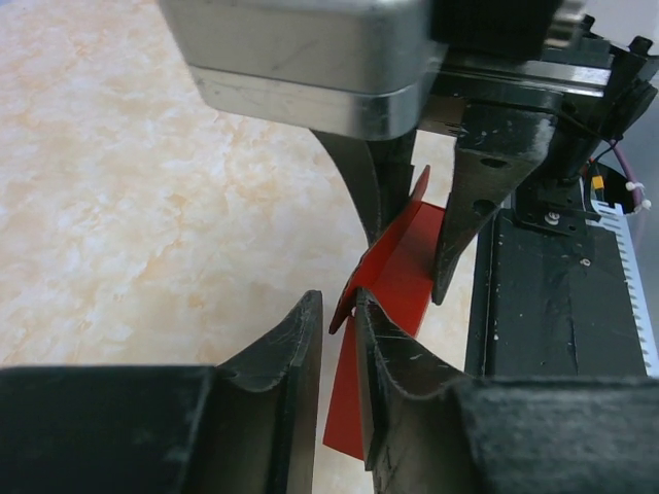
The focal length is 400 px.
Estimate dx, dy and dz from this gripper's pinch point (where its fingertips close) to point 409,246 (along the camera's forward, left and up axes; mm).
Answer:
(49, -36, 20)

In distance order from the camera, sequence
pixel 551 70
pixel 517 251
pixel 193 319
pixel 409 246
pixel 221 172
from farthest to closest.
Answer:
pixel 221 172
pixel 517 251
pixel 193 319
pixel 409 246
pixel 551 70

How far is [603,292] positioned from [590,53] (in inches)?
12.35

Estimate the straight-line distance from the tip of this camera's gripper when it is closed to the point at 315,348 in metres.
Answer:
0.043

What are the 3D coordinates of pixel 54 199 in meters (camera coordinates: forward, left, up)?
(0.357, 0.252, 0.044)

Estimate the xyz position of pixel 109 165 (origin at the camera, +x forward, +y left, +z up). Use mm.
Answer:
(391, 220, 81)

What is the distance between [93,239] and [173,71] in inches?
11.01

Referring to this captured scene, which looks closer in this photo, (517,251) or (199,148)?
(517,251)

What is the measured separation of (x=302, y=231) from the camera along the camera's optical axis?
363 millimetres

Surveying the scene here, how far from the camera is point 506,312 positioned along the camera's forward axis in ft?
1.076

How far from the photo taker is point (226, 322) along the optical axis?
0.299 metres

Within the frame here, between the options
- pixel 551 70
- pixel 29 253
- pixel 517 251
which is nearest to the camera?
pixel 551 70

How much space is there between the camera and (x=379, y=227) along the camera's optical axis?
17.1cm

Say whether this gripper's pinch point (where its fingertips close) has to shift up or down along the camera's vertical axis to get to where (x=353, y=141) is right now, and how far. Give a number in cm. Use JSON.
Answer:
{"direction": "up", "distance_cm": 5.3}

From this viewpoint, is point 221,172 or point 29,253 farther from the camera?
point 221,172

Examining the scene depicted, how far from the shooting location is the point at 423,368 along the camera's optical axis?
0.252 feet

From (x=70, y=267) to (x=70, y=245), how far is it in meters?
0.023

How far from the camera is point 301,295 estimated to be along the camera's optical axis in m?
0.321

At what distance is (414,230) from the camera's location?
21.3 cm

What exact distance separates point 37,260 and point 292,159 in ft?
0.800

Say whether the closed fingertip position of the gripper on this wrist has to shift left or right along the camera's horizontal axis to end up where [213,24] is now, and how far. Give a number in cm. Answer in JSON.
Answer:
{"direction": "left", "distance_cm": 1.8}

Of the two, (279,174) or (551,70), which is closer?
(551,70)

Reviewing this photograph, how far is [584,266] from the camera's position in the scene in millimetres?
361

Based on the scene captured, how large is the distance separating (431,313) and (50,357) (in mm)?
277

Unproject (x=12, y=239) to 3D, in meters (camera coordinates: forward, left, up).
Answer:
(0.326, 0.264, 0.007)

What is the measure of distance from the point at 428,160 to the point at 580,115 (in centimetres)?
14.8

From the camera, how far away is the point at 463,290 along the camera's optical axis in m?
0.340
